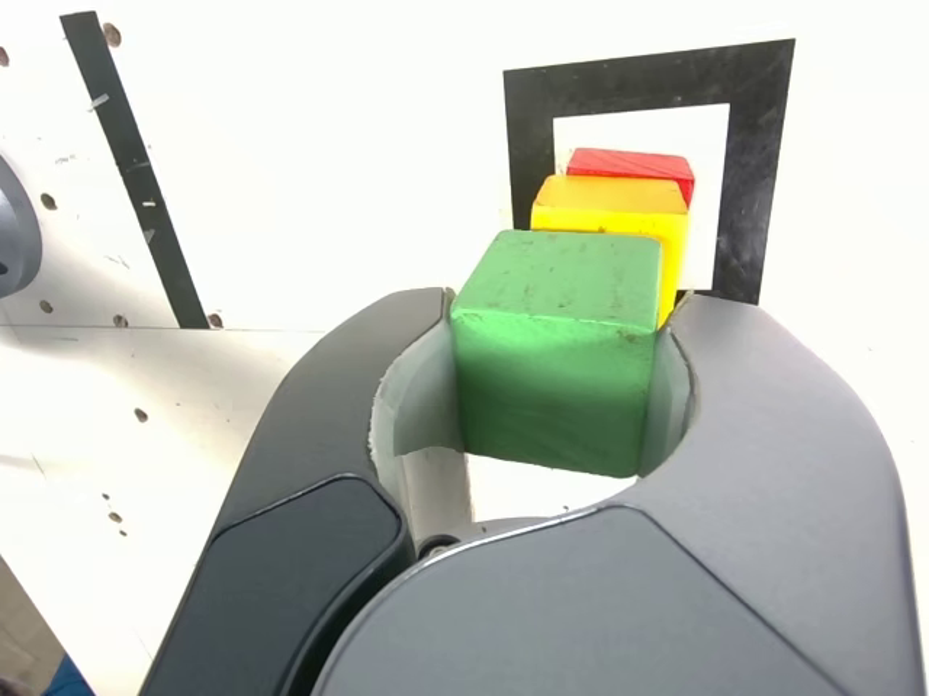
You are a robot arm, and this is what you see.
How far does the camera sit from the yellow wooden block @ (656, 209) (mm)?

The yellow wooden block @ (656, 209) sits about 139 mm away.

